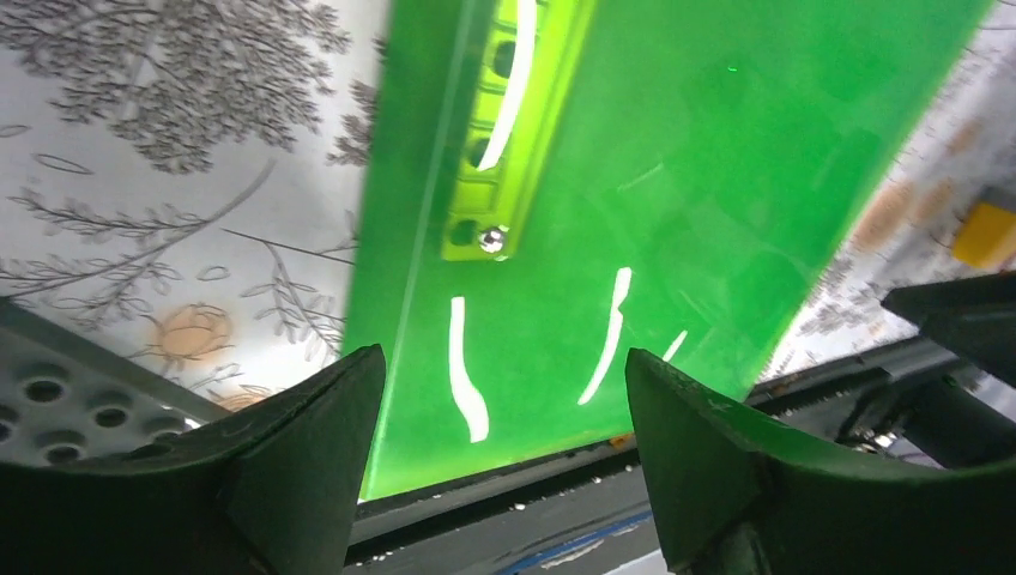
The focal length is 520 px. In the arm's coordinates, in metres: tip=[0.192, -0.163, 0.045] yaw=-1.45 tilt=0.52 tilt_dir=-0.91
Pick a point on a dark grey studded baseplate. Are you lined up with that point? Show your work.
Dark grey studded baseplate: at (90, 406)
Where the gripper would land: (457, 293)
Gap right in the picture ≈ -0.105 m
Gap up in the picture ≈ 0.002 m
Picture right, in the arm's axes = (cos(yaw), sin(yaw)) = (cos(-1.45), sin(-1.45)) = (0.121, -0.993)
Picture up, in the arm's axes = (-sin(yaw), cos(yaw)) = (0.993, 0.121)
Move = gap right × picture right + gap up × picture up = -0.105 × (0.121, -0.993) + 0.002 × (0.993, 0.121) = (-0.011, 0.105) m
Target = tip + move = (0.192, -0.163) + (-0.011, 0.105) = (0.181, -0.058) m
Length of the move = √((-0.011)² + 0.105²) = 0.106 m
Lined up (within 0.02 m)? 0.106 ≥ 0.02, so no
